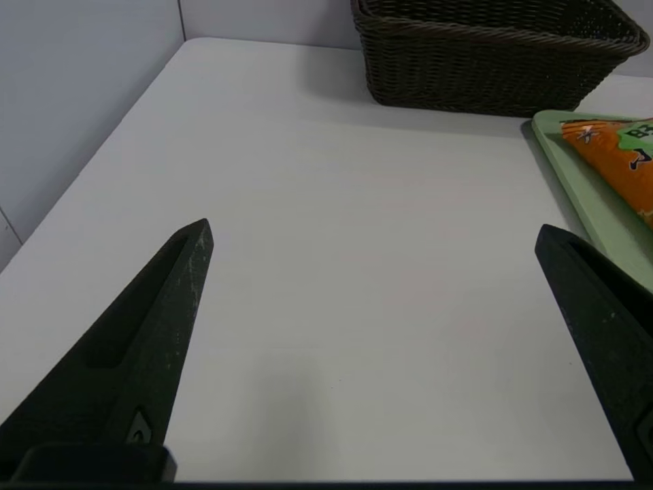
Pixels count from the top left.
lens-to-pixel [478, 327] distance ... 0.281 m
more distant of pixel [597, 410] / pixel [434, 303] ... Pixel [434, 303]
distance camera to pixel [307, 124] ... 0.456 m
nearer to lens (pixel [603, 182] / pixel [399, 87]) ... Pixel [603, 182]
pixel [623, 418] camera distance ... 0.085 m
pixel [434, 303] ↔ pixel [399, 87] distance ... 0.273 m
measured distance pixel [478, 327] to pixel [623, 418] ... 0.201 m
